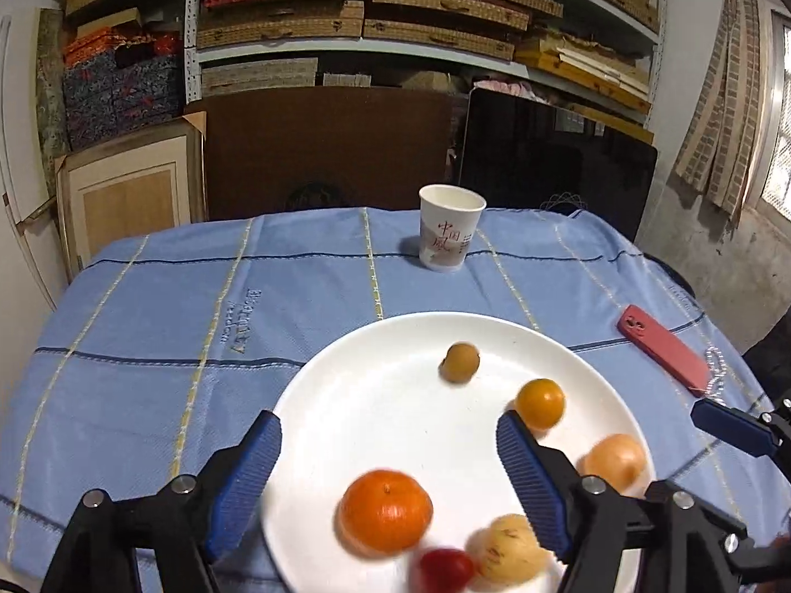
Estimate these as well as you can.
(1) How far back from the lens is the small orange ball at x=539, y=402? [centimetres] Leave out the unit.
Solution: 21
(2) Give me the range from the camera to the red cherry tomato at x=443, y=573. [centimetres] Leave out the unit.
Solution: 13
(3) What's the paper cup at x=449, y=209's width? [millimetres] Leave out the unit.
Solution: 59
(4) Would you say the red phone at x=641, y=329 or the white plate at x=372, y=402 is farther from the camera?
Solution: red phone
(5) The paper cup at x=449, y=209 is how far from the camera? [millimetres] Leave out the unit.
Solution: 323
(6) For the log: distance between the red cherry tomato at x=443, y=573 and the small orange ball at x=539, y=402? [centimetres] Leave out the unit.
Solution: 13
